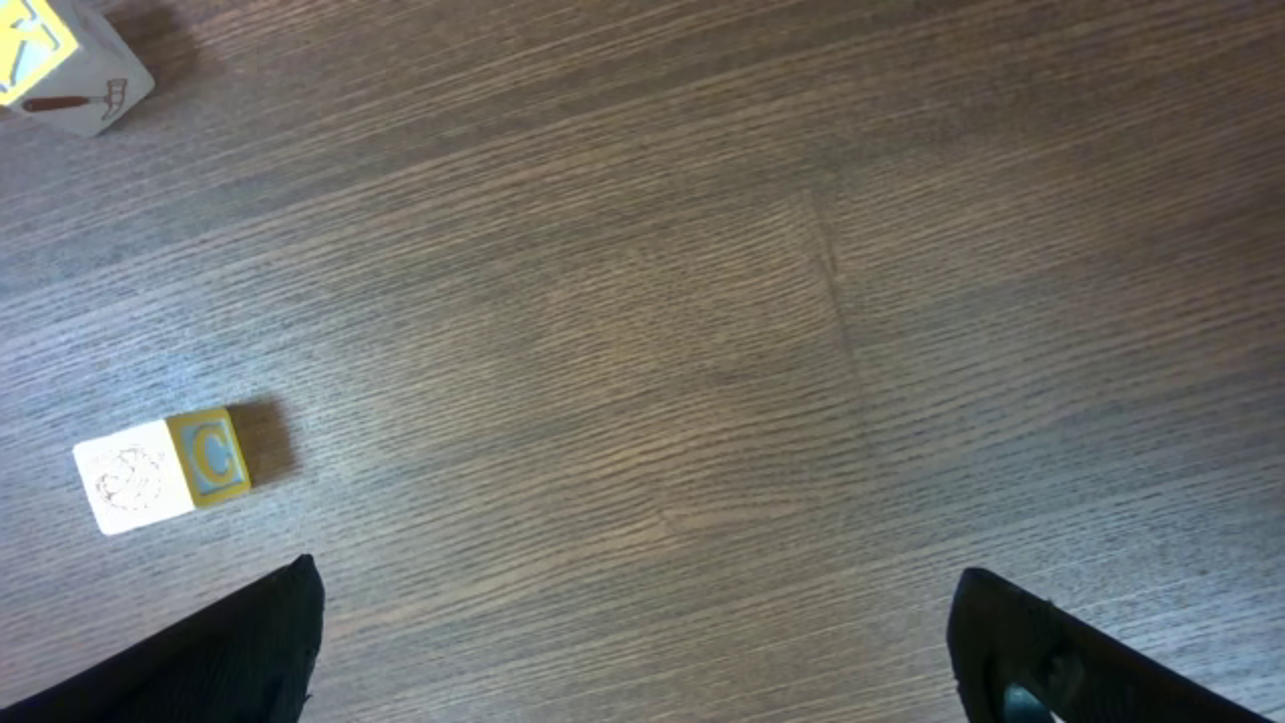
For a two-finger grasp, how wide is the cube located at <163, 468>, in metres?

About 0.028 metres

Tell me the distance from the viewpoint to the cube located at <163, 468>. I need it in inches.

About 7.6 inches

